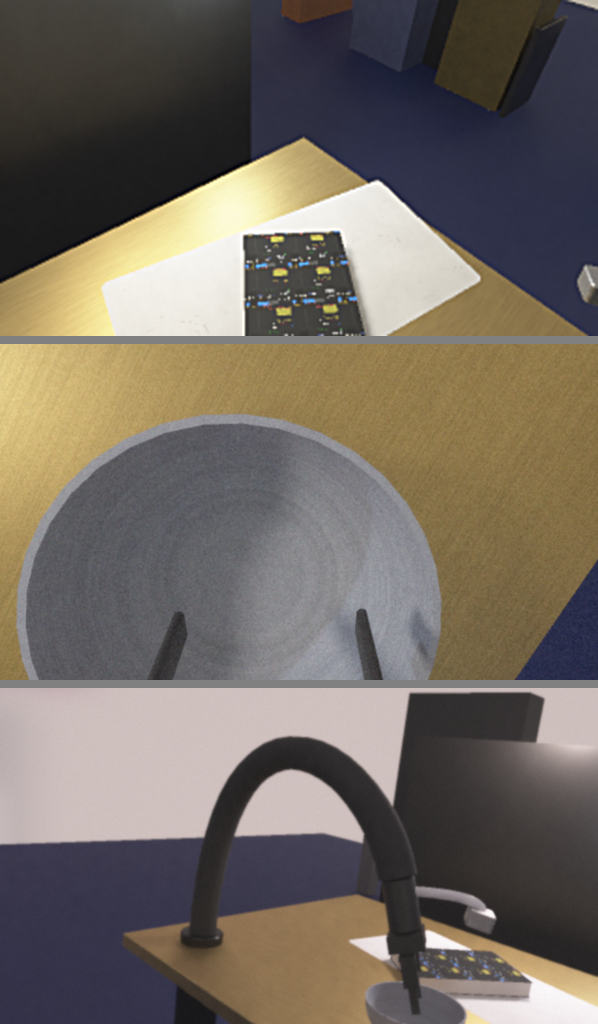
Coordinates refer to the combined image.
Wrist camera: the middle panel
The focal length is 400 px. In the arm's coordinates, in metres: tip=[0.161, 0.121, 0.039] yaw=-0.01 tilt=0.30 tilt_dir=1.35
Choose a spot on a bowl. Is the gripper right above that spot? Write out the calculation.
Bowl: pixel (239, 573)
Spot straight below the gripper: (270, 571)
Gap right in the image ~ -0.016 m
Gap up in the image ~ -0.001 m
Image right, in the arm's axes = (cos(yaw), sin(yaw)) = (cos(-0.01), sin(-0.01)) = (1.000, -0.010)
Image up, in the arm's axes = (-sin(yaw), cos(yaw)) = (0.010, 1.000)
Move = gap right * image right + gap up * image up = -0.016 * (1.000, -0.010) + (-0.001) * (0.010, 1.000) = (-0.016, -0.001) m
New position = tip + move = (0.161, 0.121) + (-0.016, -0.001) = (0.145, 0.120) m
Distance to move = sqrt((-0.016)**2 + (-0.001)**2) = 0.016 m
Lined up (within 0.02 m)? 0.016 < 0.02, so yes
